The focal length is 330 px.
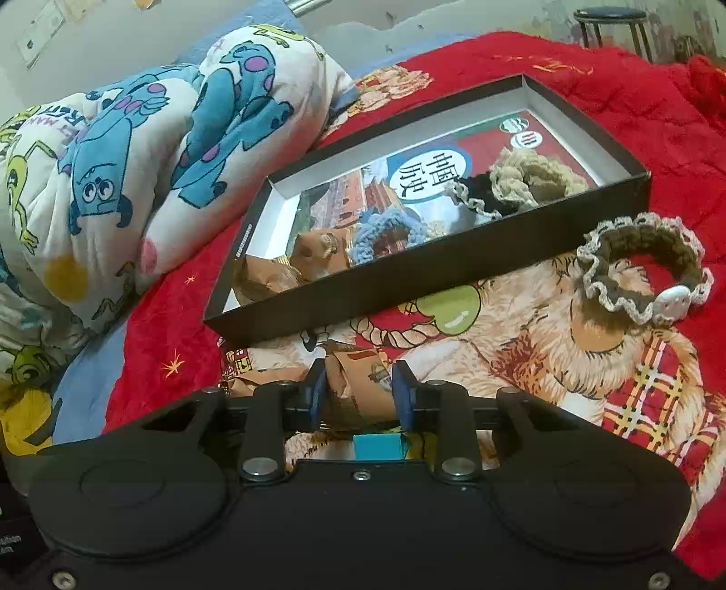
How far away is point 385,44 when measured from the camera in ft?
3.261

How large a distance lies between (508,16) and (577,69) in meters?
1.055

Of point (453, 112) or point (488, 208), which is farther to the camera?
point (453, 112)

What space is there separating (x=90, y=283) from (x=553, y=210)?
1.898 ft

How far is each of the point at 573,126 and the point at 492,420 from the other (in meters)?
0.251

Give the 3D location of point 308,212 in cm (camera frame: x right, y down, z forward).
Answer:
(-5.4, -7.7, 34.5)

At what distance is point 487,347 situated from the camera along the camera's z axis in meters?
0.166

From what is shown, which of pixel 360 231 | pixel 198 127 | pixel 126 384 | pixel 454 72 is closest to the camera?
pixel 360 231

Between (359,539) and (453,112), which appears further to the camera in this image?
(453,112)

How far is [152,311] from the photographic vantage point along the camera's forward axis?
1.226 feet

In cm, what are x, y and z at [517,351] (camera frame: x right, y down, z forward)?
(7.9, 3.3, 15.5)

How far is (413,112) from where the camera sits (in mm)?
324

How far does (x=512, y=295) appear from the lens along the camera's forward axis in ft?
0.579

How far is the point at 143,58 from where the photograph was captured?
844 millimetres

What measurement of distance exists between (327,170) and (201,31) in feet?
3.433

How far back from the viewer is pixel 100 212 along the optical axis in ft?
1.220

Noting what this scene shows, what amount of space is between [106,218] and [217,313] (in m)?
0.301

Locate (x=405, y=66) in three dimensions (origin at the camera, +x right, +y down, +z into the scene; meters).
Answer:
(0.096, -0.474, 0.620)

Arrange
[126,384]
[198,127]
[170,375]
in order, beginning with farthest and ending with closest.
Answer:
[198,127] → [126,384] → [170,375]

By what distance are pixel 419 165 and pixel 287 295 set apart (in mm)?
181

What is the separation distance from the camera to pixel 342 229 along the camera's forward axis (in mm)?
267

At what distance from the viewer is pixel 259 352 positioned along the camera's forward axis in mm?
248

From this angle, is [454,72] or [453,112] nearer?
[453,112]
